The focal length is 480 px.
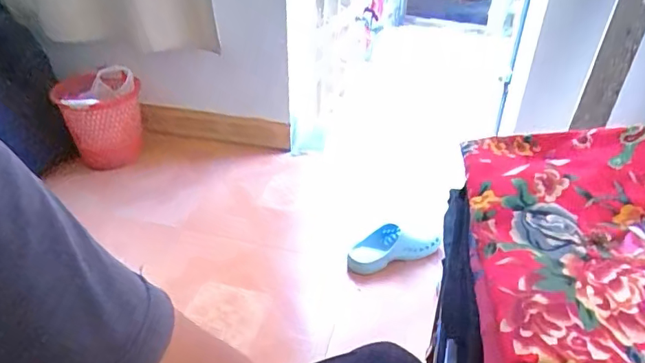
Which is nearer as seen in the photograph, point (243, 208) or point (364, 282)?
point (364, 282)

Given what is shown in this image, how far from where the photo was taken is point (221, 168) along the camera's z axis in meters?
1.651

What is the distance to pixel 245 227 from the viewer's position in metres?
1.368

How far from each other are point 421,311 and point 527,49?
3.457ft

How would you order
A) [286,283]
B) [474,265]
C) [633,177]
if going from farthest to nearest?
[286,283], [633,177], [474,265]

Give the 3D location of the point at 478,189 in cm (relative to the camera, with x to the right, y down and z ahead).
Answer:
(16.1, 0.8, 49.5)

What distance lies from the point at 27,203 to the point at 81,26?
1.640 m

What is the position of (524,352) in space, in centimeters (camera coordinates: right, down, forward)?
(13.3, 11.3, 31.8)

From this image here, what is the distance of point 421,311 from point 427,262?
0.124 m

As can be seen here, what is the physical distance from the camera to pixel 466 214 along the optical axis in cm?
48.4

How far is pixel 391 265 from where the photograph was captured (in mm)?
1237

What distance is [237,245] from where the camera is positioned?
4.306 feet

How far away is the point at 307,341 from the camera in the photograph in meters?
1.142

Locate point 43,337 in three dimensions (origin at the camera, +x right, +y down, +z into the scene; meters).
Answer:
(-0.137, 0.077, 0.237)

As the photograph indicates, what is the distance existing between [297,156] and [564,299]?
53.71 inches

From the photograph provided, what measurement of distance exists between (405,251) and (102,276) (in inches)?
41.33

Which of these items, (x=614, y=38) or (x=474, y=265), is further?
(x=614, y=38)

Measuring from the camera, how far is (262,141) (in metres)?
1.723

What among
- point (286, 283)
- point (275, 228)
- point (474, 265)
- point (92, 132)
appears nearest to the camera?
point (474, 265)

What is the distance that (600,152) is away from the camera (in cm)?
52.6

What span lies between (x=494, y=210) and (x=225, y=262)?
3.079 ft

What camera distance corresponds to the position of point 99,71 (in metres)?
1.620
